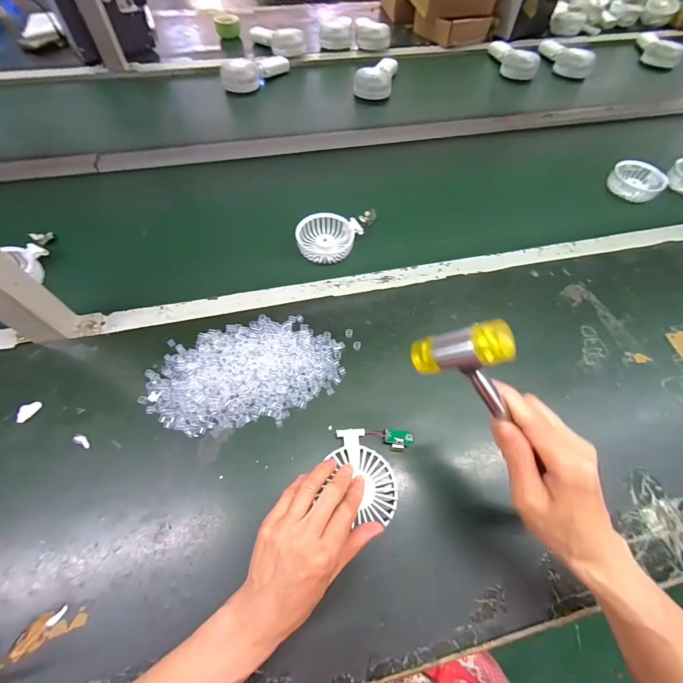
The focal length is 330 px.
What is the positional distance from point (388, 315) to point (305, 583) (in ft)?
1.028

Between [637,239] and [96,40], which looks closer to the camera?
[637,239]

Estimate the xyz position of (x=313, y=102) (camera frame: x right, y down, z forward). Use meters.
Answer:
(-0.078, -0.667, 0.927)

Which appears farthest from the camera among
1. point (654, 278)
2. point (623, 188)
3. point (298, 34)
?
point (298, 34)

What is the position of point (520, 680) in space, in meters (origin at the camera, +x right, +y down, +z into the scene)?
(0.451, 0.853, 0.836)

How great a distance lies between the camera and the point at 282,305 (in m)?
0.461

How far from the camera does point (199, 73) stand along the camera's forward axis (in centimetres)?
86.2

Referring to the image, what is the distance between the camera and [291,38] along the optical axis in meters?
0.866

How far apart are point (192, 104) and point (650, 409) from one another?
4.021 ft

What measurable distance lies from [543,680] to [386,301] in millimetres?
1050

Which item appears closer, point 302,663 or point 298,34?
point 302,663

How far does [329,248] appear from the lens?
1.746 ft

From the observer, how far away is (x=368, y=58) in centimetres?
88.6

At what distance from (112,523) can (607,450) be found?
1.775 feet

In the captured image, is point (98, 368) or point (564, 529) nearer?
point (564, 529)

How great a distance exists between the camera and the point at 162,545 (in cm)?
32.2

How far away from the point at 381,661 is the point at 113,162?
2.811 feet

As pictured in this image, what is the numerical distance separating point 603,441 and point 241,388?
42.7cm

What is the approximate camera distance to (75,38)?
0.782 meters

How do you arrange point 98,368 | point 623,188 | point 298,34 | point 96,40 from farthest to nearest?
1. point 298,34
2. point 96,40
3. point 623,188
4. point 98,368

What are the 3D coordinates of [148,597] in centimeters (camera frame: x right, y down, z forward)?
(-17.6, 23.3, 30.2)

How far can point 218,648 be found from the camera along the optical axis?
0.254m

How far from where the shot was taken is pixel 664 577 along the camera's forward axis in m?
0.330
